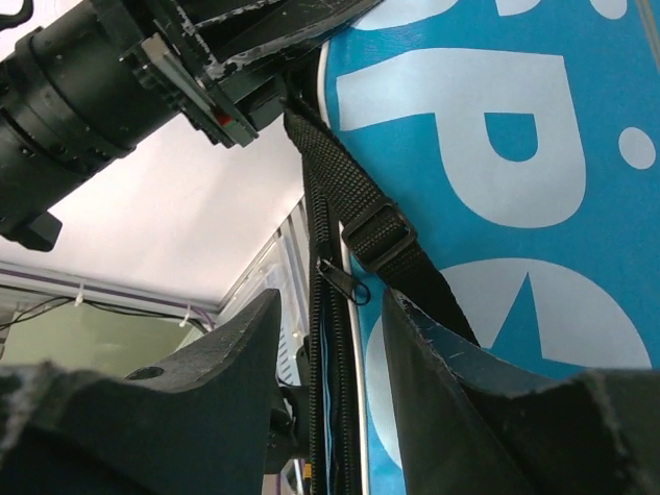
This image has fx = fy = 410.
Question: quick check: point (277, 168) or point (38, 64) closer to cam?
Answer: Between point (277, 168) and point (38, 64), the one that comes first in depth is point (38, 64).

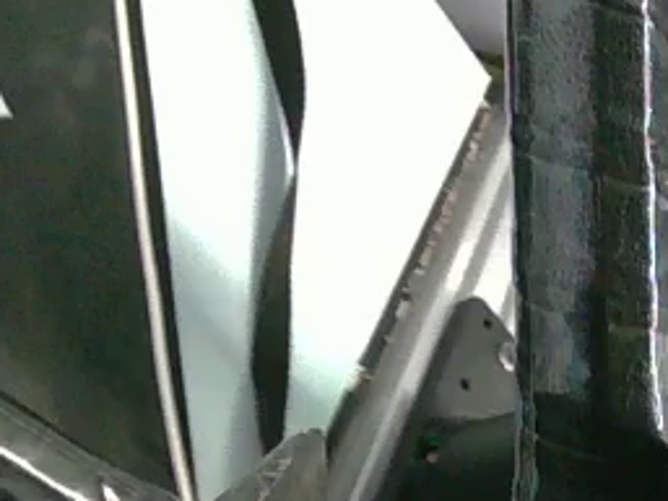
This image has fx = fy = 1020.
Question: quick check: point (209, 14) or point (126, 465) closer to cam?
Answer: Between point (209, 14) and point (126, 465), the one that comes first in depth is point (126, 465).

